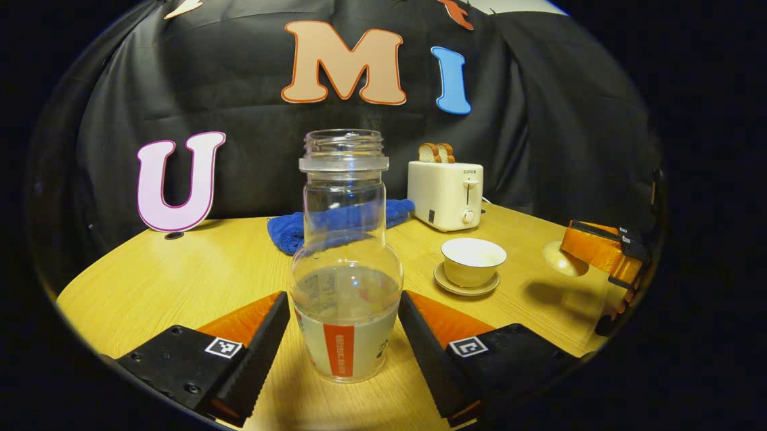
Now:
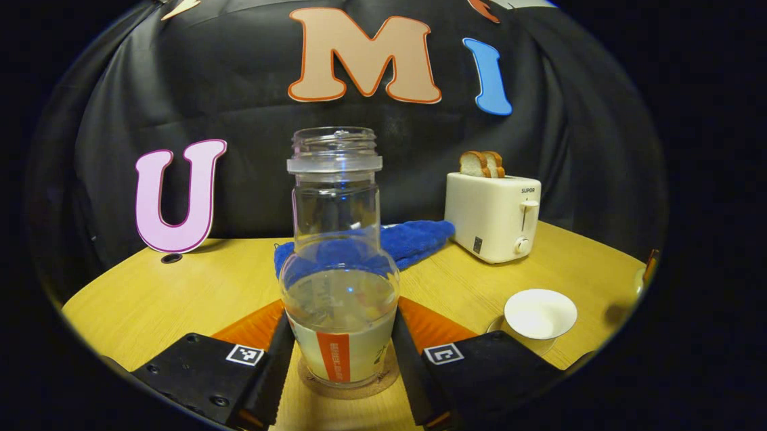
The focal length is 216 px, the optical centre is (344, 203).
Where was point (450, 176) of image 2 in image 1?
[411, 163]
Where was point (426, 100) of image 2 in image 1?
[392, 102]
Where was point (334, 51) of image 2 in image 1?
[319, 61]
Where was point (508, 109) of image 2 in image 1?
[467, 109]
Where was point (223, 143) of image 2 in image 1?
[222, 135]
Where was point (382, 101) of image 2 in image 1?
[356, 103]
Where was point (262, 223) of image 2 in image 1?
[255, 204]
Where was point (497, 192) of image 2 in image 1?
[445, 173]
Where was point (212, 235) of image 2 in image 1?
[210, 216]
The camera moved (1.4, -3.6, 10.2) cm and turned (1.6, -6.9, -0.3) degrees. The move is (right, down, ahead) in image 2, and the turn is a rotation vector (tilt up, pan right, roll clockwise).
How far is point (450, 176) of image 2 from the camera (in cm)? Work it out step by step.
In image 1: (411, 163)
Lens distortion: too large to triangulate
Estimated depth: about 42.9 cm
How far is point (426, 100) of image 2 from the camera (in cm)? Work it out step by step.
In image 1: (392, 102)
Lens distortion: too large to triangulate
Estimated depth: about 41.8 cm
